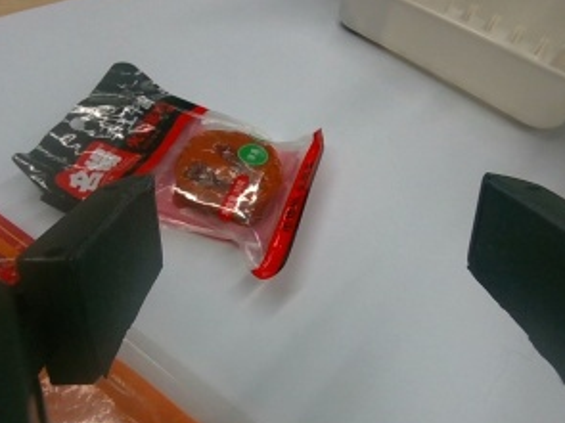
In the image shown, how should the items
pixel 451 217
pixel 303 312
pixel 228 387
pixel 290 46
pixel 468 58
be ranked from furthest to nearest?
pixel 290 46
pixel 468 58
pixel 451 217
pixel 303 312
pixel 228 387

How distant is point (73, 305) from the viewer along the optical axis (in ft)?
0.23

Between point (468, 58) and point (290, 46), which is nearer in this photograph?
point (468, 58)

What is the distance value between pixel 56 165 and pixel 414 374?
211mm

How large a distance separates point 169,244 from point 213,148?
6.0 centimetres

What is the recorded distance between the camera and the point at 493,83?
313mm

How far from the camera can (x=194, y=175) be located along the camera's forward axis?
0.22m

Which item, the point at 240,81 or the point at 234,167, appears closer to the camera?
the point at 234,167

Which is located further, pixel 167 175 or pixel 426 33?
pixel 426 33

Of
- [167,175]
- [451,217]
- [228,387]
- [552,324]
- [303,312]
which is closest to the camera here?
[552,324]

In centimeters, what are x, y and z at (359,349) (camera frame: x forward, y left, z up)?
(19.4, -3.6, -6.5)

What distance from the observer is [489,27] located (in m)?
0.41

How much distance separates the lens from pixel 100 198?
87 mm

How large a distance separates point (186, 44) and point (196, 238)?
190mm

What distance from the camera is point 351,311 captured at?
20.6cm

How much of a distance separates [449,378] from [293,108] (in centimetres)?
20.2

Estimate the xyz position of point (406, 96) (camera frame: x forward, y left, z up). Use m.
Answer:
(0.330, -0.100, 0.092)

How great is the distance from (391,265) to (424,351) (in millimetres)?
48

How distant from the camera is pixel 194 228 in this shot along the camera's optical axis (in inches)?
8.63

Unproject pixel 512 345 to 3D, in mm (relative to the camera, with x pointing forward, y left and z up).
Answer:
(205, -116, -67)

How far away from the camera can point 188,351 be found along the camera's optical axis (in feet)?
0.60

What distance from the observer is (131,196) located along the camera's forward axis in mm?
89
